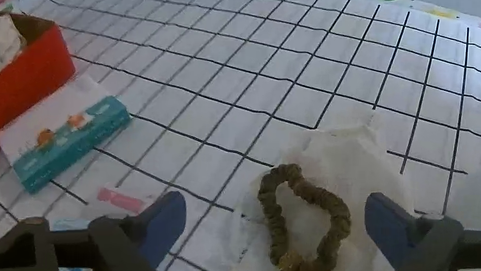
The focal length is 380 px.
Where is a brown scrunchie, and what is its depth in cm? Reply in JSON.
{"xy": [292, 265], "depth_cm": 20.6}
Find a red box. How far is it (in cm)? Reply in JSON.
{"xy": [44, 65], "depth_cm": 33.7}
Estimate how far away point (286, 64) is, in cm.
36.8
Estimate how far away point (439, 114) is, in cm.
31.0
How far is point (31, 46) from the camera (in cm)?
31.5
